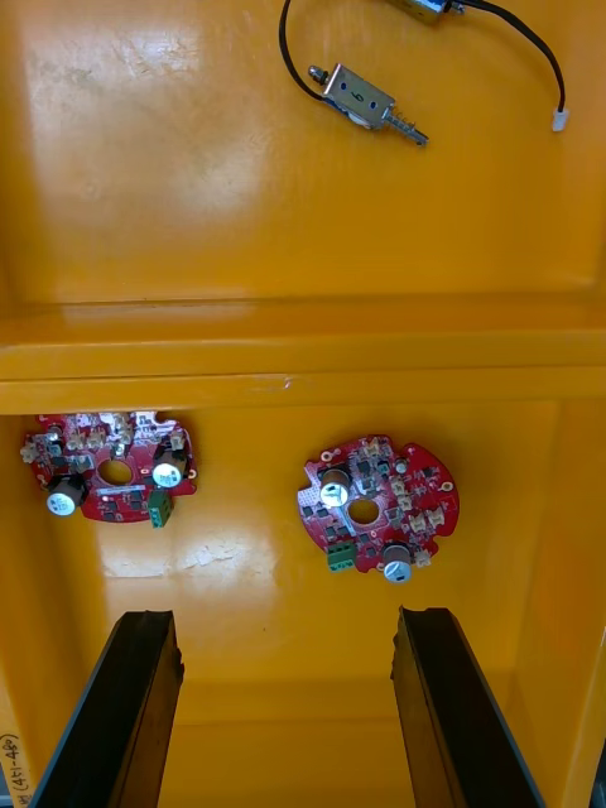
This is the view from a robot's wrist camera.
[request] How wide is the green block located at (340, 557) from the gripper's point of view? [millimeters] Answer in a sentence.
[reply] A grasp on the green block located at (340, 557) requires a jaw opening of about 17mm.
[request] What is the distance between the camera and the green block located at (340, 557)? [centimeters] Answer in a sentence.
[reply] The green block located at (340, 557) appears at a camera distance of 29.5cm.
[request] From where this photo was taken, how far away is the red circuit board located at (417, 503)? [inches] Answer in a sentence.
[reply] The camera is separated from the red circuit board located at (417, 503) by 11.1in.
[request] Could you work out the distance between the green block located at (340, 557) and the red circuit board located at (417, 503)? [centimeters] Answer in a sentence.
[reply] In the real scene, the green block located at (340, 557) and the red circuit board located at (417, 503) are separated by 5.7cm, point to point.
